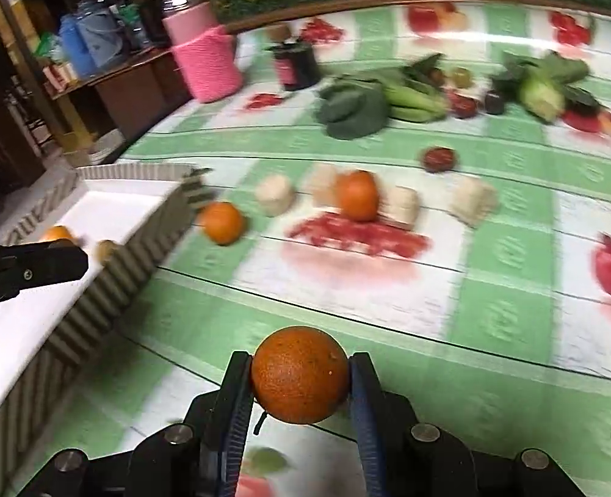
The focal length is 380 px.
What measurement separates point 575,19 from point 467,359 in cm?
47.6

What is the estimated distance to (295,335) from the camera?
0.359 ft

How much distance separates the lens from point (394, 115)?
33.3 cm

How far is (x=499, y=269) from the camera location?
19.3cm

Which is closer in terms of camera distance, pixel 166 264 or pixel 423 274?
pixel 423 274

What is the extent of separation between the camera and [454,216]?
0.757 feet

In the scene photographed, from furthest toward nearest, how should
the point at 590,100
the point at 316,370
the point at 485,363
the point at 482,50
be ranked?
the point at 482,50 → the point at 590,100 → the point at 485,363 → the point at 316,370

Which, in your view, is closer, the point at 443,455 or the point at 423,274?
the point at 443,455

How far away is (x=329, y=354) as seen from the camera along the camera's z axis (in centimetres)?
10.6

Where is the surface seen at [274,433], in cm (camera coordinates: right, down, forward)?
(-1.4, 8.6, 15.9)

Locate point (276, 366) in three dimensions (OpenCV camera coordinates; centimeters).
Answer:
(-0.8, 3.3, 10.2)

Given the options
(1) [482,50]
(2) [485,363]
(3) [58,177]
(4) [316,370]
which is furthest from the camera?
(3) [58,177]

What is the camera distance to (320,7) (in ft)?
3.53

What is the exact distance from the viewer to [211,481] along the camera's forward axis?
0.207 ft

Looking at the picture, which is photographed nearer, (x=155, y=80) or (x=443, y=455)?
(x=443, y=455)

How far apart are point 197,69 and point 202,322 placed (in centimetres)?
40.0

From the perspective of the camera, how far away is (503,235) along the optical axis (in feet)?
0.69

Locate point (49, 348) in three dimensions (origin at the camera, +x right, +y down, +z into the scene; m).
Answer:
(-0.160, 0.061, 0.188)

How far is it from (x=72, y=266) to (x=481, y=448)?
0.22 metres

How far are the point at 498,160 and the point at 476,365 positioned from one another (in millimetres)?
176

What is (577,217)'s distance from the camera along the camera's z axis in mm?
204

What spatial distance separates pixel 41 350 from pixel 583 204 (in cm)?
37.1

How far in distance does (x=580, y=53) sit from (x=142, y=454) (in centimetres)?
57.2
